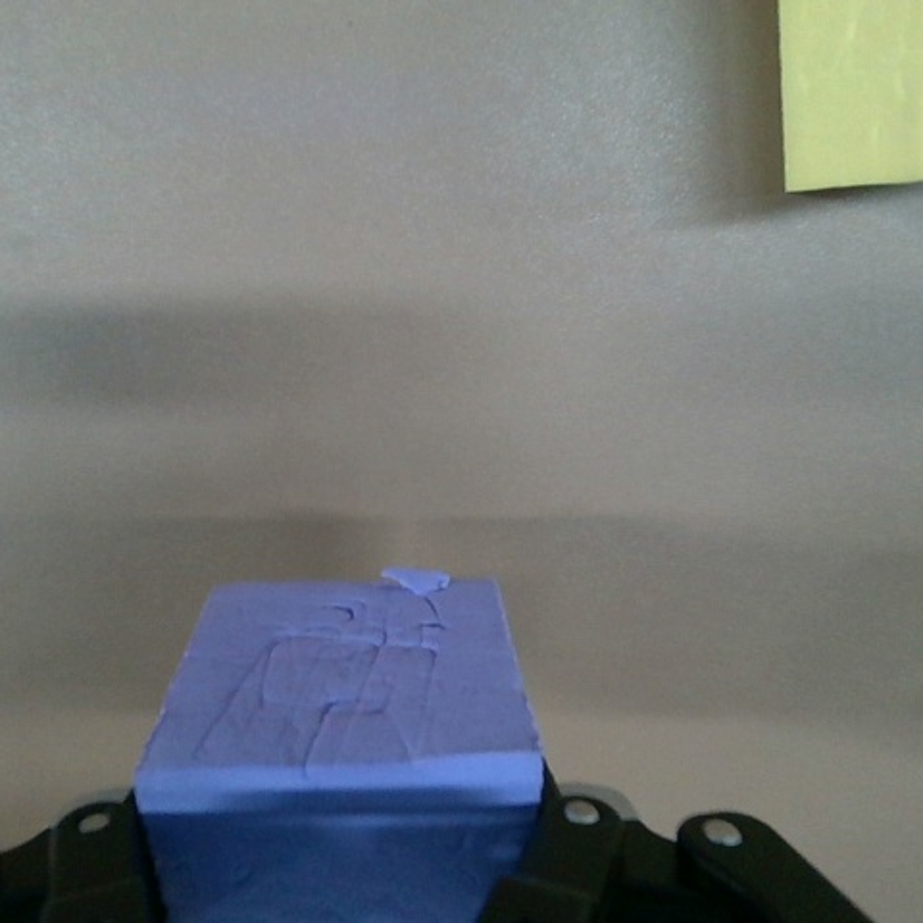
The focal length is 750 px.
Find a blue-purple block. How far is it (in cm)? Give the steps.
Pixel: (343, 764)
Endpoints: (149, 747), (539, 747)
Size in pixels = 539 − 149 = 390 px
Actual size ≈ 6.1 cm
Depth = focal length × actual size / size in pixels = 750 × 6.1 / 390 = 11.7 cm
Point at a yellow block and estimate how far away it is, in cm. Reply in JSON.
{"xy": [897, 87], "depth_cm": 14.9}
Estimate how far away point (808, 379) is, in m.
0.217
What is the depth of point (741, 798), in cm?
26.1
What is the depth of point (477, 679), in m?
0.132
